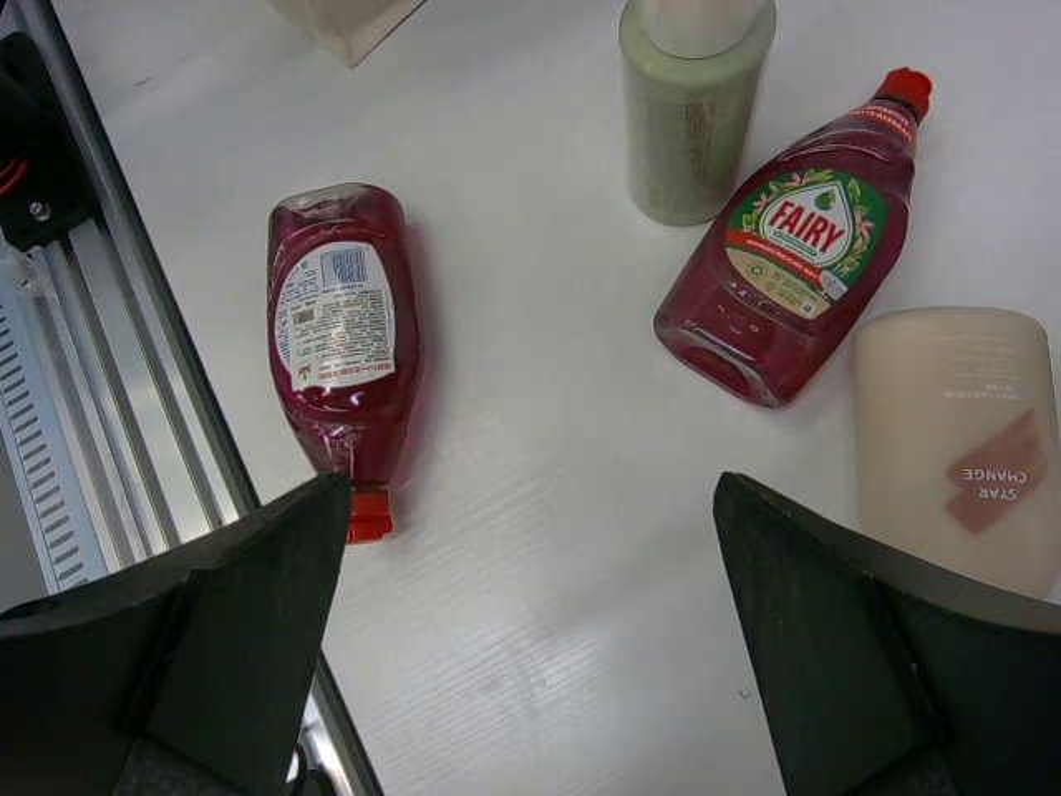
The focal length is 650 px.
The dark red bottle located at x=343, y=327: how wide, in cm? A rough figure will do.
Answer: 8
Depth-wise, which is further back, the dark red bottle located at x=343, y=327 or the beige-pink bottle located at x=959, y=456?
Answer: dark red bottle
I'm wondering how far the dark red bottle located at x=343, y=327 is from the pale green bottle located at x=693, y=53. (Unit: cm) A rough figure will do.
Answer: 22
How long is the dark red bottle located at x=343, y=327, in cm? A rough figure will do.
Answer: 21
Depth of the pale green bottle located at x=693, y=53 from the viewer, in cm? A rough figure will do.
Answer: 27
